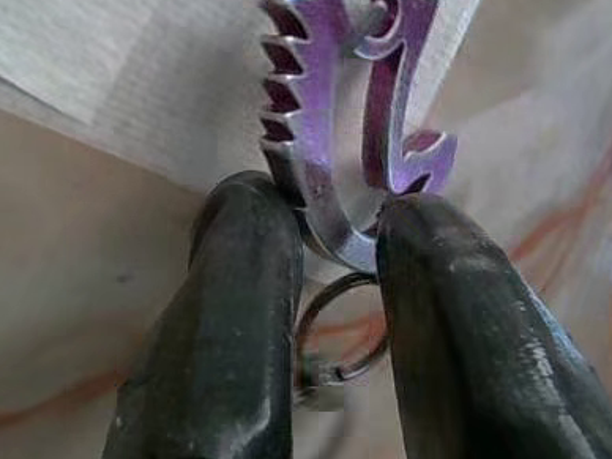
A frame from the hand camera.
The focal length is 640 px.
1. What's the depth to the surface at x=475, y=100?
13.2 centimeters
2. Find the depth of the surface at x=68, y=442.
11.1 centimeters
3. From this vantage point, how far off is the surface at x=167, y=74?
9.1 centimeters
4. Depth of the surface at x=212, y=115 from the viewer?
9.7 centimeters
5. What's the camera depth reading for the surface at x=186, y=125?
9.6 centimeters
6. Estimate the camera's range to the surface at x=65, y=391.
10.6 centimeters
